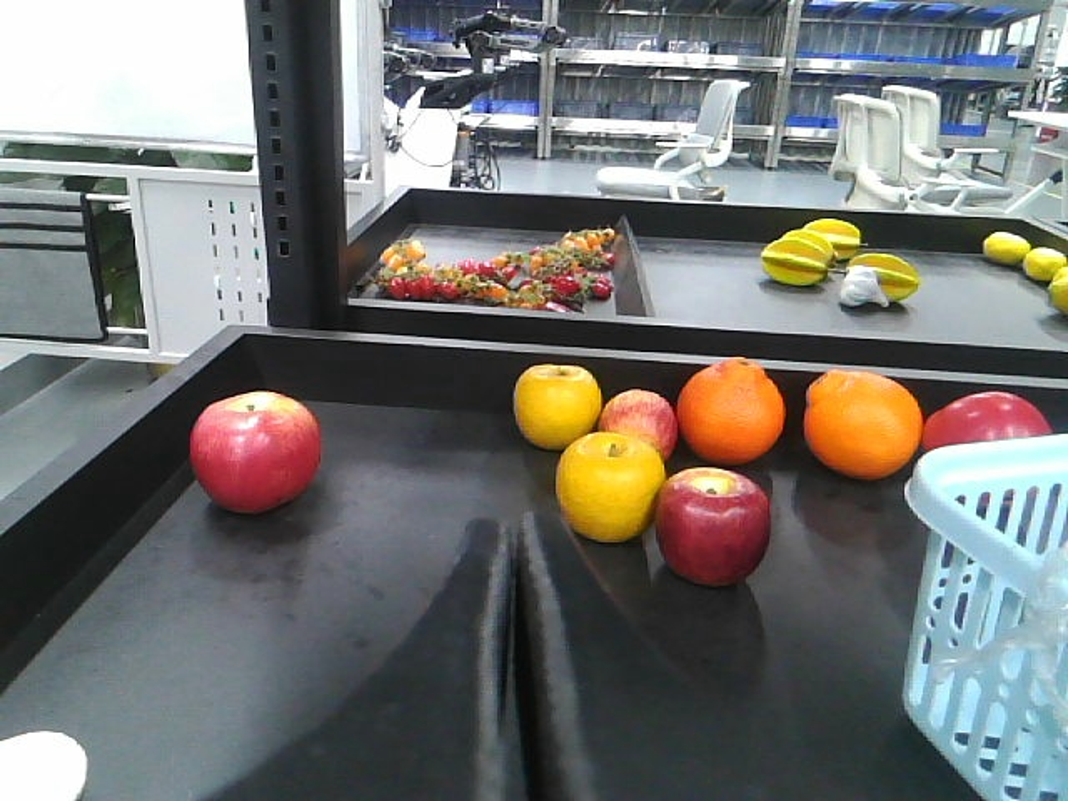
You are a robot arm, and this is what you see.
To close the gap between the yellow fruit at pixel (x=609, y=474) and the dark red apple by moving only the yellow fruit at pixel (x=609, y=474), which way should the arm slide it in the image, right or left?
Right

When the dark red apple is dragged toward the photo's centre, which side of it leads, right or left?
Left

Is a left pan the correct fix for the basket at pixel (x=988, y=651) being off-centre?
No

